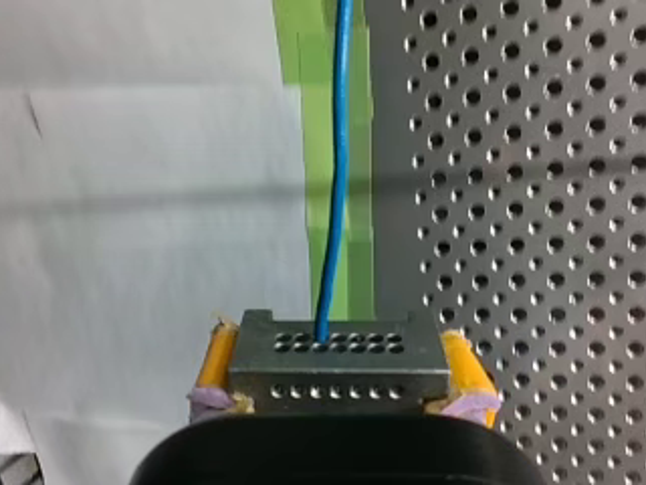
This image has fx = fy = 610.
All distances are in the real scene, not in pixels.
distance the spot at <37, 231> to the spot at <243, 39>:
0.21 metres
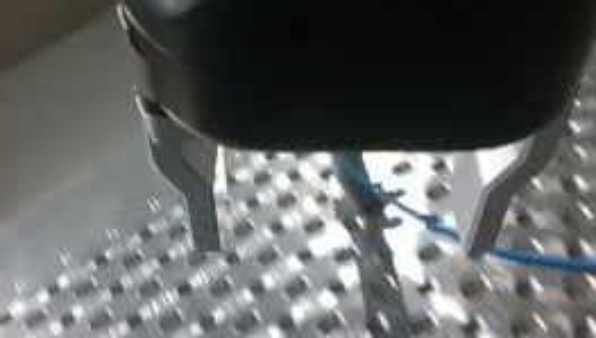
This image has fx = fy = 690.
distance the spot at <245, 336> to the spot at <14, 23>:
2.28 metres
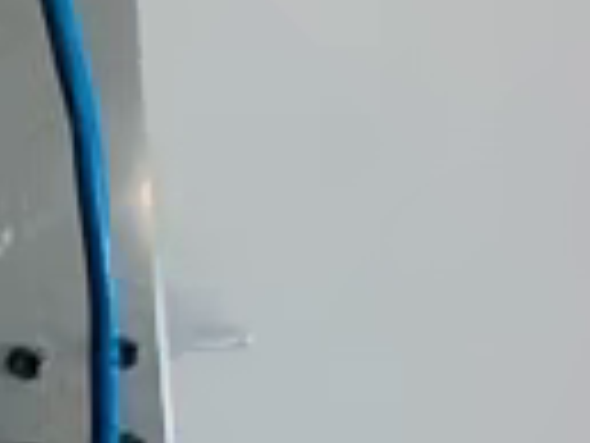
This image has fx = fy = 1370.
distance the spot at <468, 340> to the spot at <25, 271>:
0.16 metres
